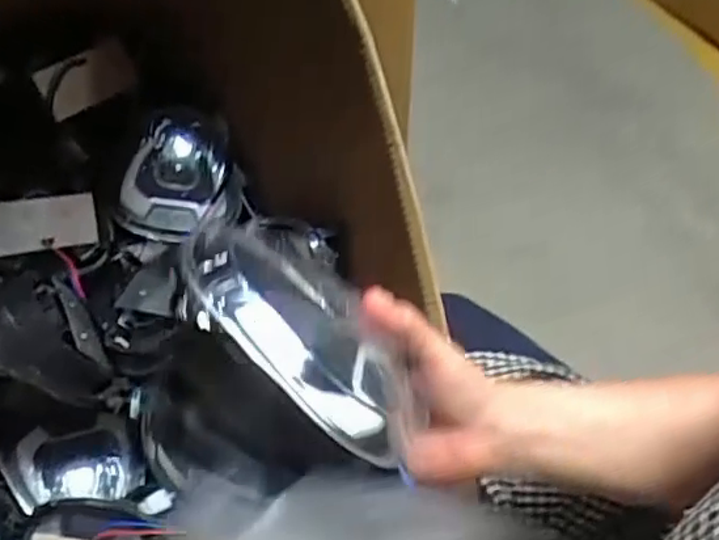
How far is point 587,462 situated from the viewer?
0.44 metres

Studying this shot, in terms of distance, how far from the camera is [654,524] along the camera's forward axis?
51.0 cm

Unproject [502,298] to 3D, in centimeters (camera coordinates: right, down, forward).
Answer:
(31.2, 6.1, 161.8)

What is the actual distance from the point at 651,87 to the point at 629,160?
15.5 cm

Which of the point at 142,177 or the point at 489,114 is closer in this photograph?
the point at 142,177

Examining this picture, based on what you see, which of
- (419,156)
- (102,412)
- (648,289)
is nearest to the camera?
(102,412)

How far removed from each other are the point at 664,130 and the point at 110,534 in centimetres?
137.7

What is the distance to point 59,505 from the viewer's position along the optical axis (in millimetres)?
686

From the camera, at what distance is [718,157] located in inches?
65.57

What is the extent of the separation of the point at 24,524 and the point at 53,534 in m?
0.03

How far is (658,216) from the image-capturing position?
66.24 inches

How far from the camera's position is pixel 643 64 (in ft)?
4.87

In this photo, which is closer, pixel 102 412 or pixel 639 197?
pixel 102 412

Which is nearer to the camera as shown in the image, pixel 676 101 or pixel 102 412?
pixel 102 412

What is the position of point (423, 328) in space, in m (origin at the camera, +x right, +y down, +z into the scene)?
(0.037, 0.033, 0.421)

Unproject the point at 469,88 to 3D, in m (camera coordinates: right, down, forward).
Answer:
(0.188, -0.309, 1.263)

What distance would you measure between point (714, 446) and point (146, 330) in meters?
0.51

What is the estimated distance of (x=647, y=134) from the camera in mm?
1571

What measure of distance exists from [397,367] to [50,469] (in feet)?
1.66

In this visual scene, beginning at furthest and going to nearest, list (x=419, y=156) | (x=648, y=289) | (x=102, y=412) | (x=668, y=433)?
(x=648, y=289) > (x=419, y=156) > (x=102, y=412) > (x=668, y=433)

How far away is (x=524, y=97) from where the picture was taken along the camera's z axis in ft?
4.44

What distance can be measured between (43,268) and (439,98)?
74.5 centimetres

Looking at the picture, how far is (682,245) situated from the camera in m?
1.73
